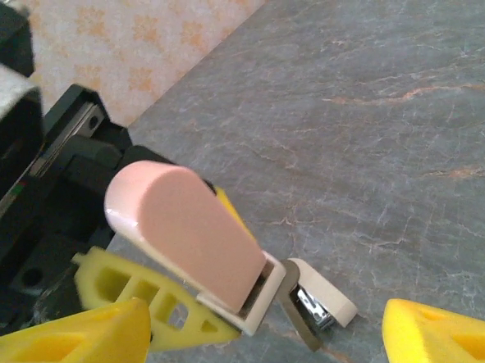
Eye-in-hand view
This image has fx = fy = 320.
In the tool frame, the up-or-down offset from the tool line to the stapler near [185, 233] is 1.0 in up.
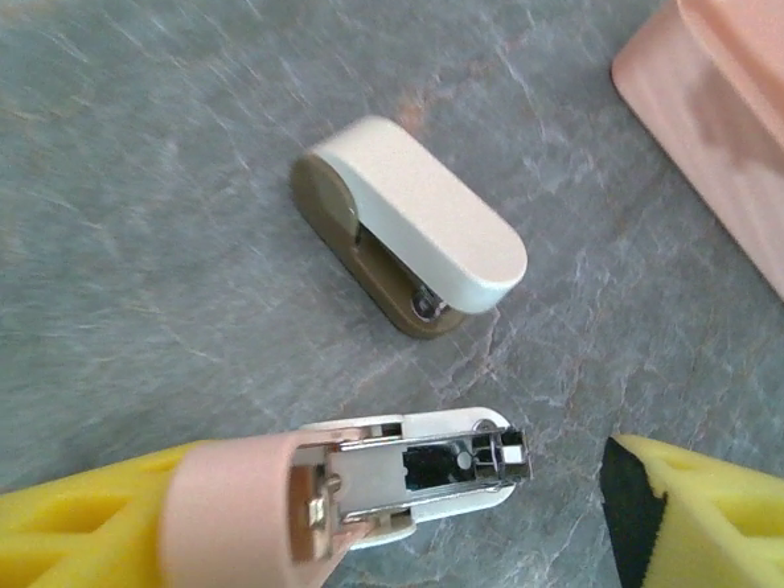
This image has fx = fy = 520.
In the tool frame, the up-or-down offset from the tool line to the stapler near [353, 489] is 0.9 in down.
